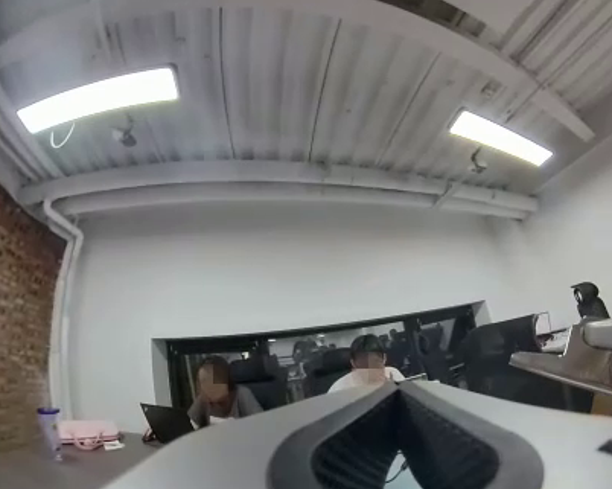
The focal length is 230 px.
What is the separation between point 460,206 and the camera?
204.0cm

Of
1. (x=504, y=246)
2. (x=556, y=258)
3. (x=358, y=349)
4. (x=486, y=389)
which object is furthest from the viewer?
(x=504, y=246)

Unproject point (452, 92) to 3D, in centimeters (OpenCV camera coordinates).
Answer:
(109.3, -131.0, 146.7)

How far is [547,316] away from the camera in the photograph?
130.9 centimetres

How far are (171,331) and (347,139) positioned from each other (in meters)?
2.284

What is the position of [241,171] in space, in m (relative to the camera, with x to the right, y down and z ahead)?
(-0.493, -0.542, 1.767)

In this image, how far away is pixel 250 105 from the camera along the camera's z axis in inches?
68.38

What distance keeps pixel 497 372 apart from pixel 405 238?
2039 mm

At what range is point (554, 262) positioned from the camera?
5.554 feet

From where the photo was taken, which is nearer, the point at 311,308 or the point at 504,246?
the point at 311,308

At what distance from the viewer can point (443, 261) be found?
2.303 m

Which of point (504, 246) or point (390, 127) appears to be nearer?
point (390, 127)

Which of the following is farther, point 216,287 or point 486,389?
point 216,287

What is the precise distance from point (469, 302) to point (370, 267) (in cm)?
128.4

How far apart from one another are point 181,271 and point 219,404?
50.99 inches

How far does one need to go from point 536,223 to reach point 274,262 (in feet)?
10.446

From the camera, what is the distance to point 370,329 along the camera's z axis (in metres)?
2.106

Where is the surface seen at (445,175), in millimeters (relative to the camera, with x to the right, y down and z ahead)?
(1627, -890, 2407)

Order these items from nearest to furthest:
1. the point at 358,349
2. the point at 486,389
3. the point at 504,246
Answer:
the point at 486,389 → the point at 358,349 → the point at 504,246

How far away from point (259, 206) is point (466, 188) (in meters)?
2.060

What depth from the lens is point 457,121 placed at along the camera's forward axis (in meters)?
1.152

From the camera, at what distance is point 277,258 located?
221.6 centimetres

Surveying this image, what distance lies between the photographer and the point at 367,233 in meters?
2.371
